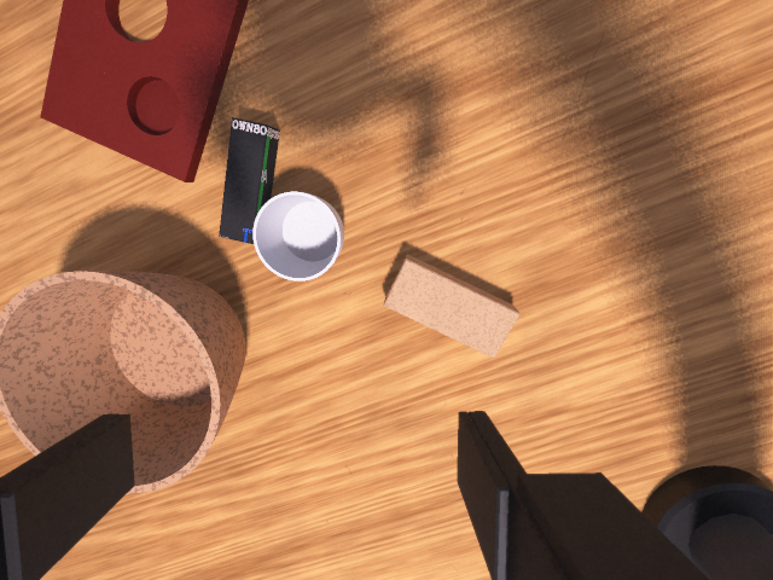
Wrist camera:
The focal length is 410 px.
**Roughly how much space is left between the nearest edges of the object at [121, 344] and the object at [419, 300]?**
9.3 cm

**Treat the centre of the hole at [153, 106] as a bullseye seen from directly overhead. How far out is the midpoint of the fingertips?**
17.0 cm

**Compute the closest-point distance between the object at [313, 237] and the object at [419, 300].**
3.6 cm

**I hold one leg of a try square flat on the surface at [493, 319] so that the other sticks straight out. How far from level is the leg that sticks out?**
90°

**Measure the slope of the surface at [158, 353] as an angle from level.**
0°

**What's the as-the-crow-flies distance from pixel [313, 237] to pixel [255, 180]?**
4.8 cm

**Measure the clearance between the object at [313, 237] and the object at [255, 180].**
0.5 cm

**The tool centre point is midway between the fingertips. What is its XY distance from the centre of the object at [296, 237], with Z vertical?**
5.5 cm

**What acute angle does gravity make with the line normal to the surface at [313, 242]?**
0°

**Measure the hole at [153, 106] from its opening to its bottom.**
0.8 cm

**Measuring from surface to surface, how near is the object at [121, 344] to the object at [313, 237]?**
4.2 cm

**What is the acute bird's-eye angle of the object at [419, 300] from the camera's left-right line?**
25°

